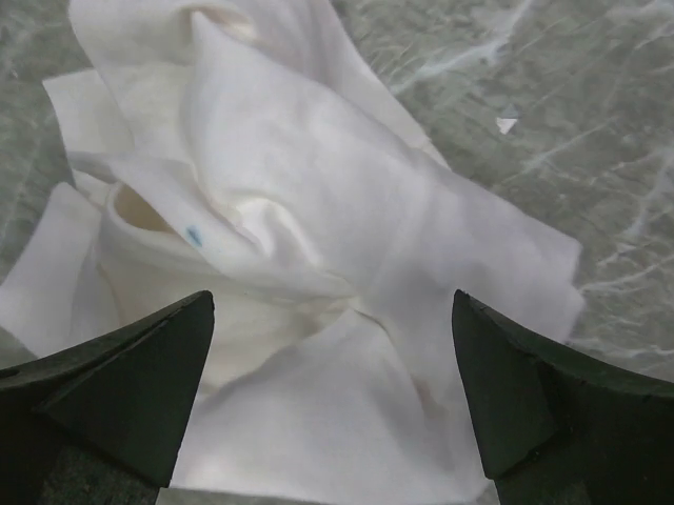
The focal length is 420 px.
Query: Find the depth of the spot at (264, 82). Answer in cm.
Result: Approximately 15.9 centimeters.
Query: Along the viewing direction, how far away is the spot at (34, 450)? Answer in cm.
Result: Approximately 6.5 centimeters.
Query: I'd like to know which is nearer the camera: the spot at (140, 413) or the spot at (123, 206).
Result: The spot at (140, 413).
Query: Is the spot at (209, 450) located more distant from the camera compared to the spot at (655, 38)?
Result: Nope.
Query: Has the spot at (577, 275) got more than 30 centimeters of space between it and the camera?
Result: Nope.
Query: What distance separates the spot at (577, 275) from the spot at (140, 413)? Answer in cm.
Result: Approximately 23.0 centimeters.
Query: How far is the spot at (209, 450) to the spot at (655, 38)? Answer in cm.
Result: Approximately 29.7 centimeters.
